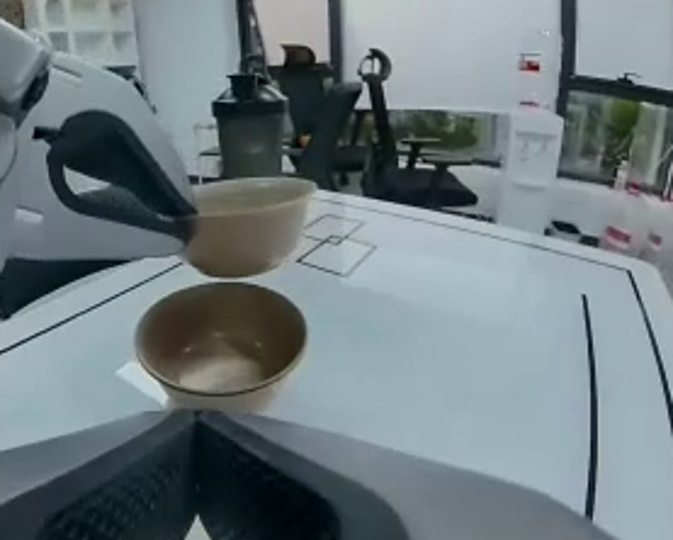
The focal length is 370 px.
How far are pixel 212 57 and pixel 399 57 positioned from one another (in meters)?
1.59

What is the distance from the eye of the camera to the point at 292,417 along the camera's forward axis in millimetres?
255

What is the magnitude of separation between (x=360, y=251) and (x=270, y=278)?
133mm

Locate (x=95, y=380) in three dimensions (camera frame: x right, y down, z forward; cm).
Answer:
(-18.2, 9.5, 24.5)

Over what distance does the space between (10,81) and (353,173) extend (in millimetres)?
2638

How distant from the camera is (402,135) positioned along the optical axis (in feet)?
9.70

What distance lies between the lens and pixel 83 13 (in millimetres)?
2021

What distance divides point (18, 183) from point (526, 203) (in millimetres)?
2503

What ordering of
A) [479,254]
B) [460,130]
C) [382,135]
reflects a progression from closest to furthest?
1. [479,254]
2. [382,135]
3. [460,130]

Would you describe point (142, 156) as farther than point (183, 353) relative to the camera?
No

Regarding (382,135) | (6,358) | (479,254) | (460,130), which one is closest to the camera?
(6,358)

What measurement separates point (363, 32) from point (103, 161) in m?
3.07

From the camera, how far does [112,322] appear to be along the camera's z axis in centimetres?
31.0

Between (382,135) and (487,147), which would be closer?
(382,135)

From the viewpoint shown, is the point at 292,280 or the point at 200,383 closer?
the point at 200,383

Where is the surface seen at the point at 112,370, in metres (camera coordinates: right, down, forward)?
(-0.174, 0.088, 0.258)

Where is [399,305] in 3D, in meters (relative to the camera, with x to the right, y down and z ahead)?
(0.064, 0.036, 0.392)

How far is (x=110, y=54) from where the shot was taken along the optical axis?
2388mm

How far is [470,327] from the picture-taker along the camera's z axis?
368 mm

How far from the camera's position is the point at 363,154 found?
8.310 ft

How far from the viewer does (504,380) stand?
0.31 metres

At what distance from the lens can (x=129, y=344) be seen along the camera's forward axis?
0.29 m

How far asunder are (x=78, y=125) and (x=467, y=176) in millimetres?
2859
